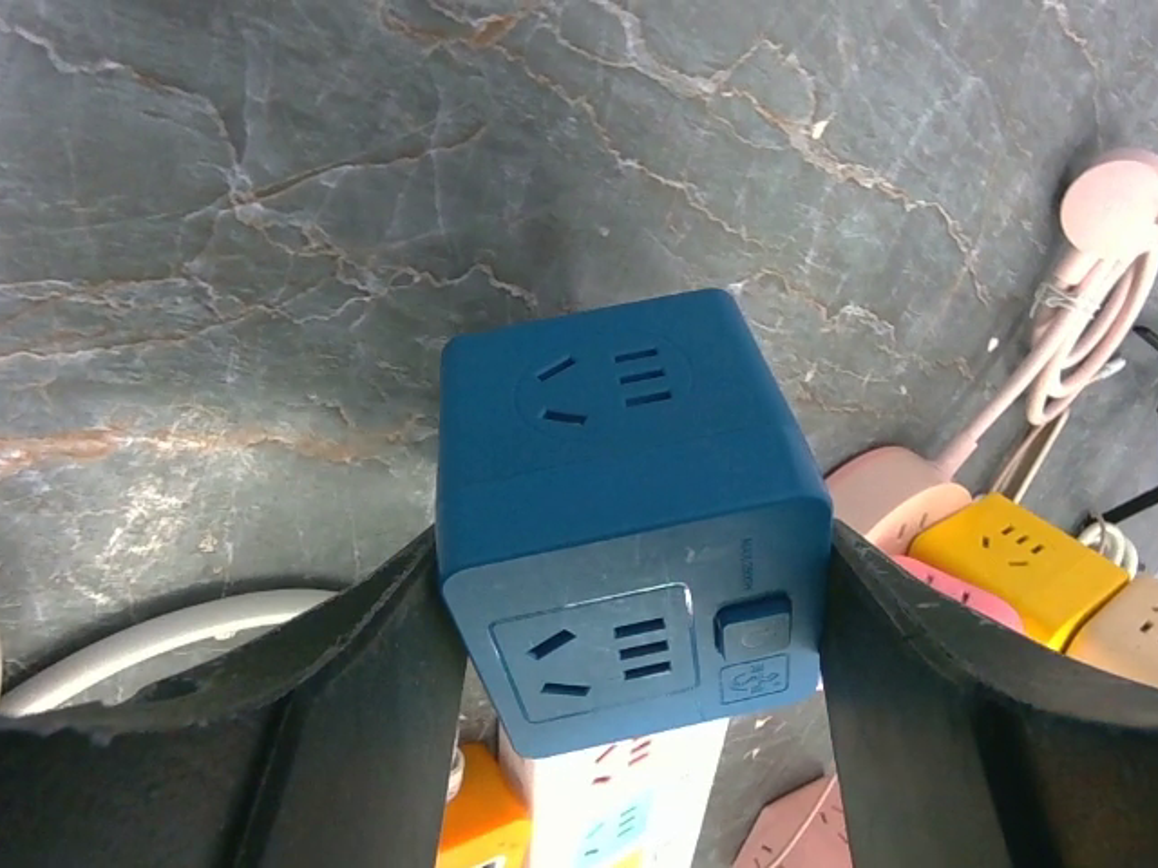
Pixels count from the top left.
Is the blue cube plug located at (x=634, y=519) supposed to come closer to the camera or go farther from the camera to get to the white power strip located at (x=617, y=794)?
Options: farther | closer
=> farther
Please say whether the blue cube plug located at (x=634, y=519) is too wide for gripper fingers that open to 40 millimetres.
Options: No | Yes
=> Yes
Which direction on screen, down or up, brings the blue cube plug located at (x=634, y=519) to the white power strip located at (x=617, y=794)?
Options: down | up
=> down
